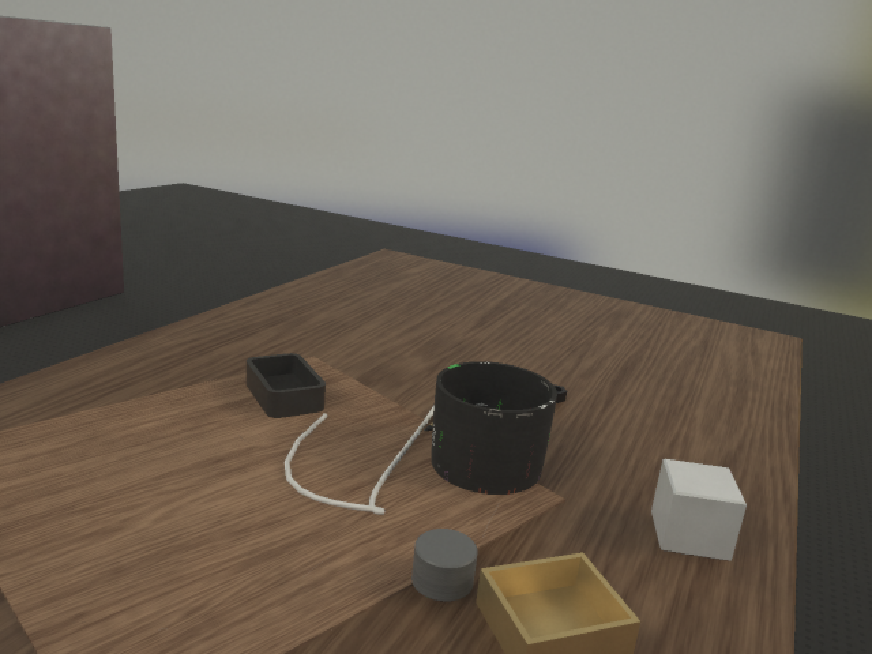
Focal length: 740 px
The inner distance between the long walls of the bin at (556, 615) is 5.4 centimeters.
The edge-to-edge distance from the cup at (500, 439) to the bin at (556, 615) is 9.9 centimeters.
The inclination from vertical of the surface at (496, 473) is 3°.
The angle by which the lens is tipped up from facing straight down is 70°.
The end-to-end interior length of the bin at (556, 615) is 6.1 centimeters.
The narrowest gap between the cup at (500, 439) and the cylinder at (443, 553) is 8.6 centimeters.
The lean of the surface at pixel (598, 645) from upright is 0°.
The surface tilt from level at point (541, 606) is 0°.
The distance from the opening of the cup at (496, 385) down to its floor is 6.3 centimeters.
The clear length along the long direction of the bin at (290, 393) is 7.1 centimeters.
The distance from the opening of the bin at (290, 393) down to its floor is 1.9 centimeters.
